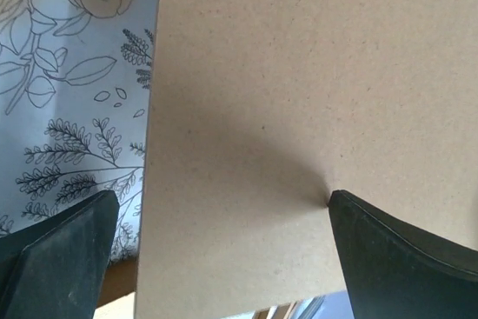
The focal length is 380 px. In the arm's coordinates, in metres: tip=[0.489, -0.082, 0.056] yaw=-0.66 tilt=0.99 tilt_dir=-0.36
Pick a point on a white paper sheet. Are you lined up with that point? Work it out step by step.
White paper sheet: pixel (7, 16)
Spot straight below the gripper: (224, 193)
Error right in the picture ≈ -0.042 m
Error up in the picture ≈ 0.074 m
Picture right, in the arm's axes = (cos(yaw), sin(yaw)) = (cos(-0.66), sin(-0.66)) = (0.790, -0.613)
Picture up, in the arm's axes = (-sin(yaw), cos(yaw)) = (0.613, 0.790)
Move = error right × picture right + error up × picture up = -0.042 × (0.790, -0.613) + 0.074 × (0.613, 0.790) = (0.012, 0.084) m
Goal = tip + move = (0.489, -0.082) + (0.012, 0.084) = (0.501, 0.002) m
Length of the move = √(0.012² + 0.084²) = 0.085 m
Lined up (within 0.02 m)? 0.085 ≥ 0.02, so no
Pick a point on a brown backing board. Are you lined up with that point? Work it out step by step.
Brown backing board: pixel (375, 60)
Spot straight below the gripper: (224, 193)
Error right in the picture ≈ 0.051 m
Error up in the picture ≈ 0.047 m
Picture right, in the arm's axes = (cos(yaw), sin(yaw)) = (cos(-0.66), sin(-0.66)) = (0.790, -0.613)
Picture up, in the arm's axes = (-sin(yaw), cos(yaw)) = (0.613, 0.790)
Move = error right × picture right + error up × picture up = 0.051 × (0.790, -0.613) + 0.047 × (0.613, 0.790) = (0.069, 0.006) m
Goal = tip + move = (0.489, -0.082) + (0.069, 0.006) = (0.558, -0.076) m
Length of the move = √(0.069² + 0.006²) = 0.069 m
Lined up (within 0.02 m)? 0.069 ≥ 0.02, so no
